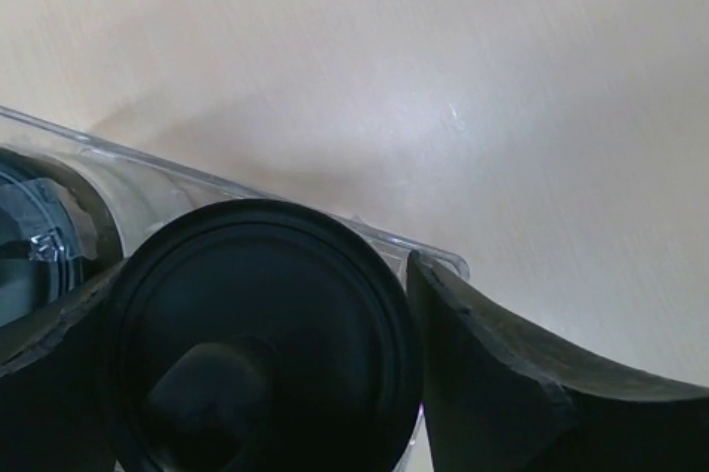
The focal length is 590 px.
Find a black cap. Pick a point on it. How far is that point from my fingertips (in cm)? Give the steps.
Where the fingertips would meet: pixel (276, 270), depth ≈ 14.9 cm
Black cap: pixel (262, 379), depth ≈ 10.3 cm
Forward = object depth - fingertip depth = 10.3 - 14.9 = -4.6 cm
Right of the fingertips ≈ -0.1 cm
Down from the fingertips ≈ 1.3 cm
Distance = √(forward² + right² + down²) = √((-4.6)² + (-0.1)² + 1.3²) = 4.8 cm
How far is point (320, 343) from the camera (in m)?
0.115
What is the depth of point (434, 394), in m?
0.115
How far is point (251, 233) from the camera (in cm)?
11.9
